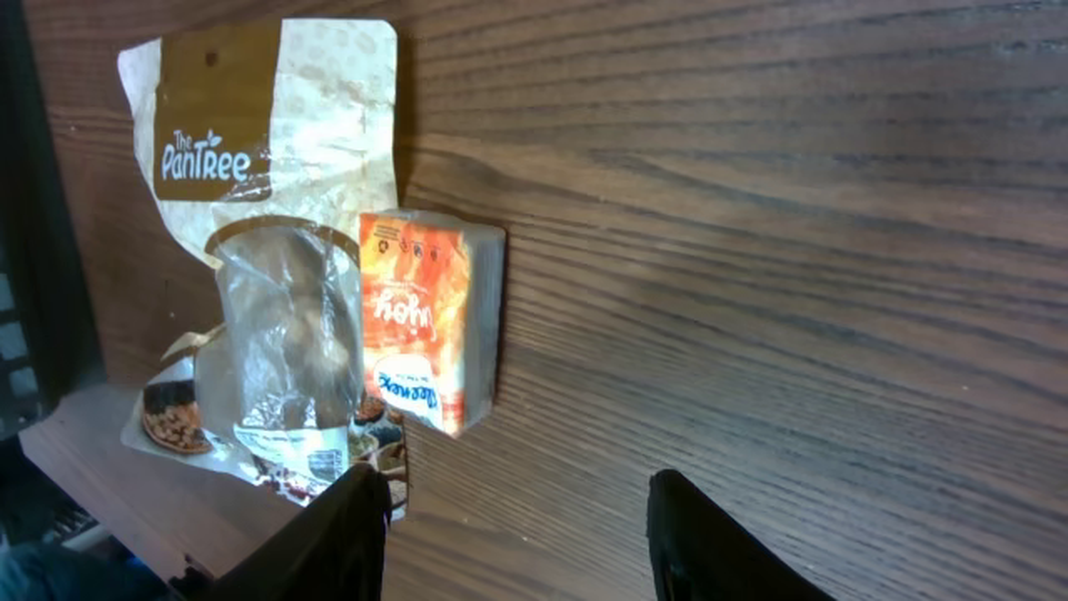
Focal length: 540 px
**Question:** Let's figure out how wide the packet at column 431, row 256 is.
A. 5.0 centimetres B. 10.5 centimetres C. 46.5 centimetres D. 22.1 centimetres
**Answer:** A

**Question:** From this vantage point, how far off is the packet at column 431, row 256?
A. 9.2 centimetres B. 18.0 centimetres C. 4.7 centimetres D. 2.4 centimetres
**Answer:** B

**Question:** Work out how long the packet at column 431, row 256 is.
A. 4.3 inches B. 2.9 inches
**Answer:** B

